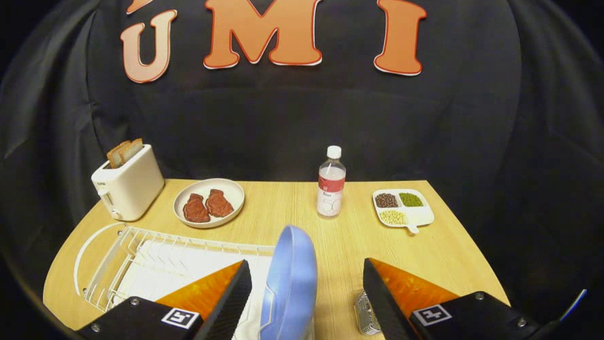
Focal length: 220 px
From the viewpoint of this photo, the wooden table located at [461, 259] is 35.2 cm away.
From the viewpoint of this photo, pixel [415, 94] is 57.7 cm away.
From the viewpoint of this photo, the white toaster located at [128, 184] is 42.0 cm away.
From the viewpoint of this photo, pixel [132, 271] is 30.4 cm away.
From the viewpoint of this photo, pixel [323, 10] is 46.0 cm away.
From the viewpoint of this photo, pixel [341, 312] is 27.7 cm away.
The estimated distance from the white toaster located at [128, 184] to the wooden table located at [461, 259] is 79.1 cm.
